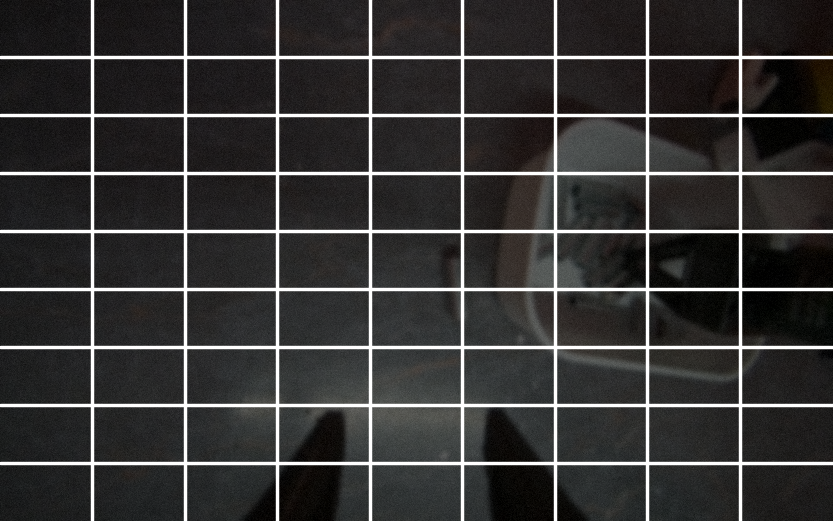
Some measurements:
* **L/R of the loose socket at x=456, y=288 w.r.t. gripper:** right
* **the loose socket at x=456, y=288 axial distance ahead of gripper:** 14.0 cm
